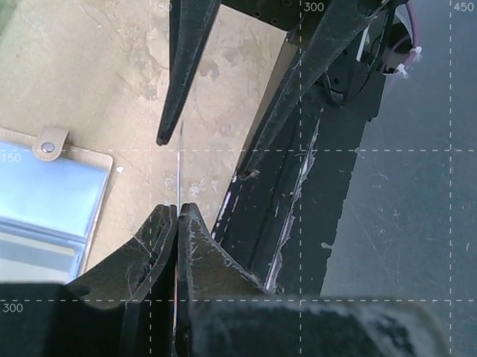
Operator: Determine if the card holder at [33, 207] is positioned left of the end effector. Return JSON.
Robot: {"result": true}
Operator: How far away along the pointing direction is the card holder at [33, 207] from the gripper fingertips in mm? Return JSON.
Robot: {"result_mm": 104}
